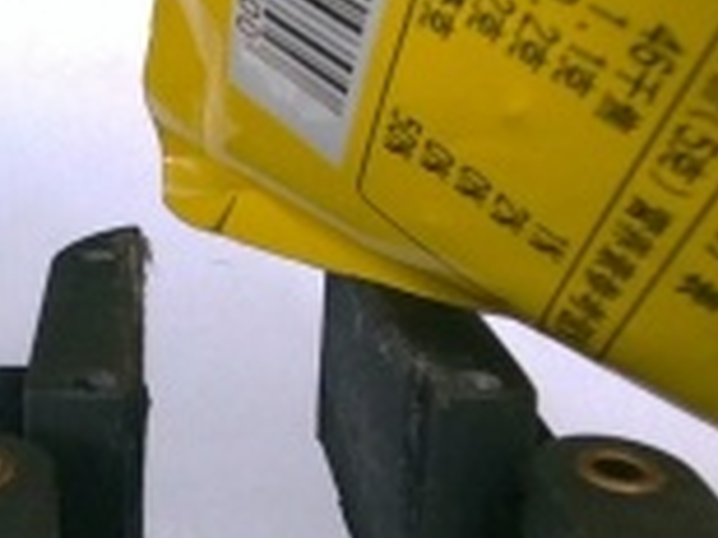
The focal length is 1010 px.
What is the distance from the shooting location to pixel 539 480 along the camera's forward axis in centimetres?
7.8

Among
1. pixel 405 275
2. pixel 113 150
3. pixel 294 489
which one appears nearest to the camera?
pixel 405 275

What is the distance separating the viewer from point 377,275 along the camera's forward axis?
3.62 inches

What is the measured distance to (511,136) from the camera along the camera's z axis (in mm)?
72

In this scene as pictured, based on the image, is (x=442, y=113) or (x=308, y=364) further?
(x=308, y=364)

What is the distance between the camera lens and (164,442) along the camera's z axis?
0.768ft

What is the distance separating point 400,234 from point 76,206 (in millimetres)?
220

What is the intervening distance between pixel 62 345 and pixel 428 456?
0.102 feet

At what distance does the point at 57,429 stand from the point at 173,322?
0.598 feet

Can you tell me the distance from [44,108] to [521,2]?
272 millimetres

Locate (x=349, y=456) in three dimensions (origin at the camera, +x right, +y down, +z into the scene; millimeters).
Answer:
(-1, 19, 103)

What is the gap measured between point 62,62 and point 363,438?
26.5 cm

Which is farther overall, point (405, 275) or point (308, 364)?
point (308, 364)

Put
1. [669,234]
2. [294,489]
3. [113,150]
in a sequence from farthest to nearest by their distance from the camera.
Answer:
[113,150], [294,489], [669,234]

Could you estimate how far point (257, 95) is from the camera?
85 mm

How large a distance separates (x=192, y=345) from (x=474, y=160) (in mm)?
186

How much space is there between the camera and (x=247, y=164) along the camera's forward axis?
0.091 m

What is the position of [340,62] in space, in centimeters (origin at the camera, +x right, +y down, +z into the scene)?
(-0.2, -1.6, 7.8)

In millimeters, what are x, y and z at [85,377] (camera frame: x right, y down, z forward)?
(-22, 9, 77)

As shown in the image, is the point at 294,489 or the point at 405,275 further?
the point at 294,489

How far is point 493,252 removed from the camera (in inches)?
3.07

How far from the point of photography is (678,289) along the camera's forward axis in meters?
0.070

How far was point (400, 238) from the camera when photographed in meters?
0.083
